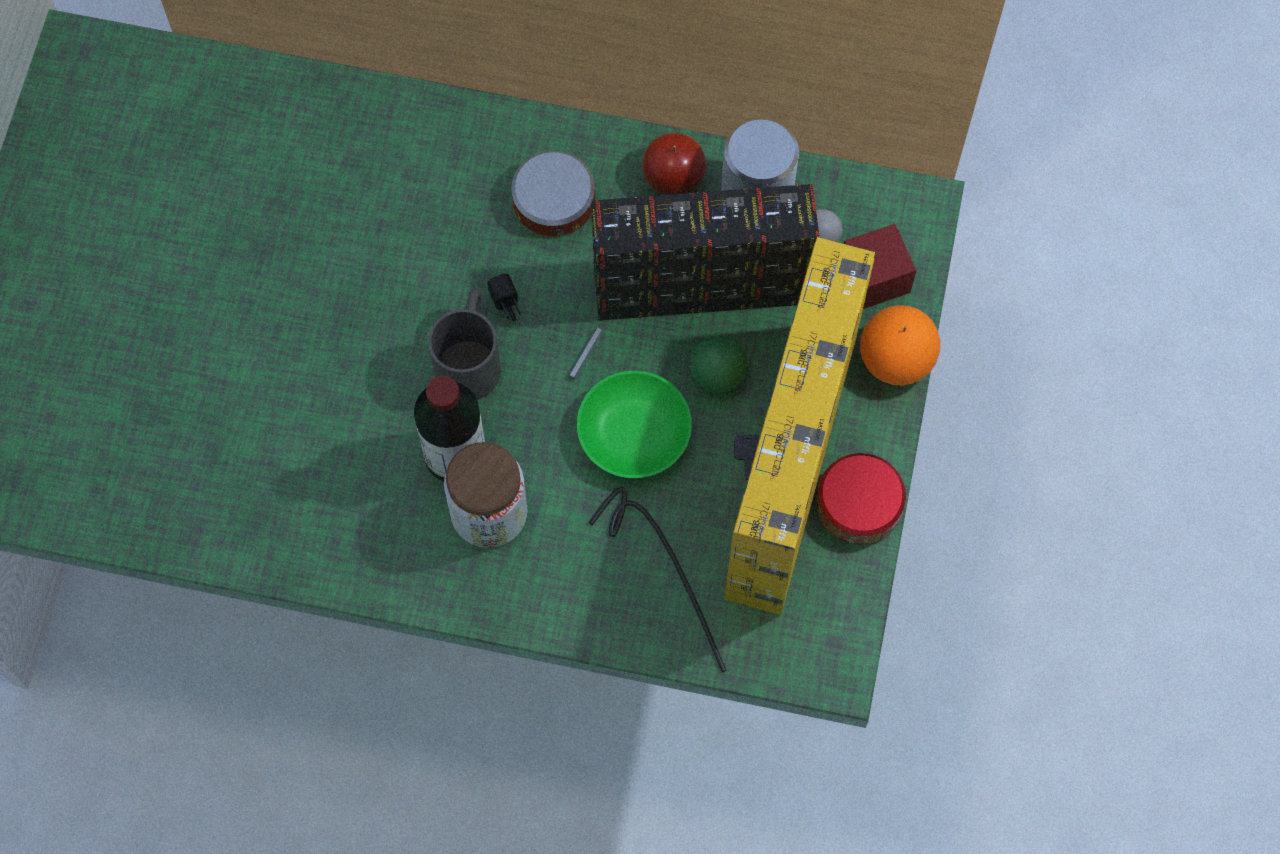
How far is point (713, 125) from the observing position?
2926 mm

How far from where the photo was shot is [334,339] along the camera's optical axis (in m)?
2.35

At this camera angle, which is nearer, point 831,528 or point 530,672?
point 831,528

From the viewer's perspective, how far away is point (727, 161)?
2.30m

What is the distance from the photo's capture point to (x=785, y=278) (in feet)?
7.54

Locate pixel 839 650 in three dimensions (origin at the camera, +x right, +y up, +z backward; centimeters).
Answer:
(19.1, -21.4, -223.7)

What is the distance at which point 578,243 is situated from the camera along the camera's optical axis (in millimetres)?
2388

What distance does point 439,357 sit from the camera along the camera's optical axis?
2.33m

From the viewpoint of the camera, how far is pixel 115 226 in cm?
239.3

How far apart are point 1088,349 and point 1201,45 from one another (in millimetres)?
488

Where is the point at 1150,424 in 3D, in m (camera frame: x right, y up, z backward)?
(0.657, 0.003, -3.002)

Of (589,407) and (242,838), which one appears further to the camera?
(242,838)

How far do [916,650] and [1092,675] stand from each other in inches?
8.61

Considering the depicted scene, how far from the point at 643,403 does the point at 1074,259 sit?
38.31 inches

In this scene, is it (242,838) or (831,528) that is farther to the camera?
(242,838)

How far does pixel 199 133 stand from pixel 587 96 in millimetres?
640

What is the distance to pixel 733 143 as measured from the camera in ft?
7.57
